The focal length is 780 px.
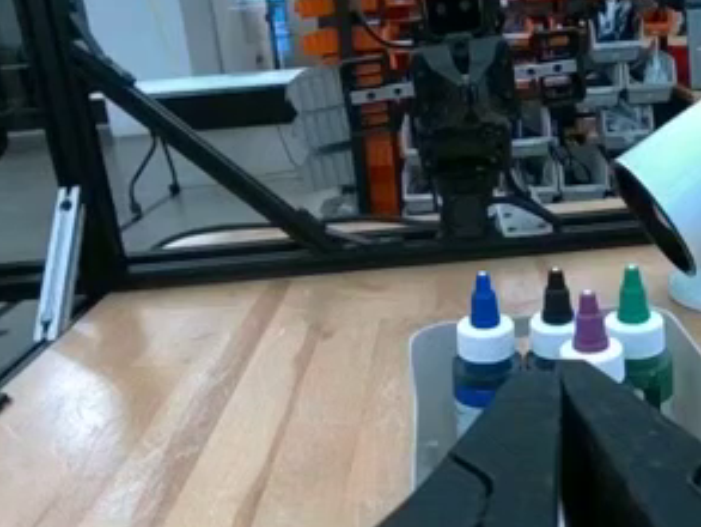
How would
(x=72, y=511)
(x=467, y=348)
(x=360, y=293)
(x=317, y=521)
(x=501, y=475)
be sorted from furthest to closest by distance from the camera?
1. (x=360, y=293)
2. (x=72, y=511)
3. (x=317, y=521)
4. (x=467, y=348)
5. (x=501, y=475)

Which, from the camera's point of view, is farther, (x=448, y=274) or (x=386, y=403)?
(x=448, y=274)

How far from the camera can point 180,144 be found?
0.777 meters

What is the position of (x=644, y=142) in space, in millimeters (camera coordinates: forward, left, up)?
(564, -224, 92)

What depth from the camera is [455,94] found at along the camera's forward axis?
55.4cm

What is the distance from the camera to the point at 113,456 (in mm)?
504

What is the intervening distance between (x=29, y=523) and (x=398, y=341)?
271mm

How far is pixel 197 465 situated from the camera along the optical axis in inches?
18.75

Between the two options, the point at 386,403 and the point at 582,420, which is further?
the point at 386,403

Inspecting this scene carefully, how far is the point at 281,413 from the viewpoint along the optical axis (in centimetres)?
52.4

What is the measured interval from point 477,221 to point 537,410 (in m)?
0.677

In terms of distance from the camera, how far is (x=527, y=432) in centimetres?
7.9

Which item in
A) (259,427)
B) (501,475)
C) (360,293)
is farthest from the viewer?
(360,293)

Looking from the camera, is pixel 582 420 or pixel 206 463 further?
pixel 206 463

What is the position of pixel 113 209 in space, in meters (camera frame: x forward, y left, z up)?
(0.799, 0.225, 0.052)

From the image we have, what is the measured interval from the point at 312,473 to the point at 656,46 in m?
2.085

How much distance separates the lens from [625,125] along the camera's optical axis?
7.094 feet

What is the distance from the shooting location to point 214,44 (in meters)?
4.826

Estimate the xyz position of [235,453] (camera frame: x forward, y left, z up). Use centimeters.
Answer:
(48.4, 6.6, -11.4)

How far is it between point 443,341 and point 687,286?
12.23 inches

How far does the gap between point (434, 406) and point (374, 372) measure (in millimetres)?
188

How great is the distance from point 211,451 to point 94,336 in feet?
0.831

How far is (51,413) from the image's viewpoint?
572mm
